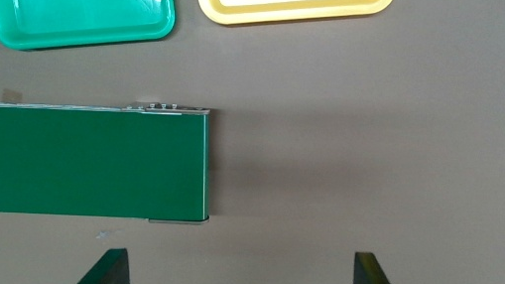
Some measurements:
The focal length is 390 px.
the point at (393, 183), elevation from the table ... 0 millimetres.
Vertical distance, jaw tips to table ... 408 millimetres.
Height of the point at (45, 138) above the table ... 68 millimetres.
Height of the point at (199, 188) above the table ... 64 millimetres.
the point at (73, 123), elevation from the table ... 67 millimetres.
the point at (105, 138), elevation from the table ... 66 millimetres.
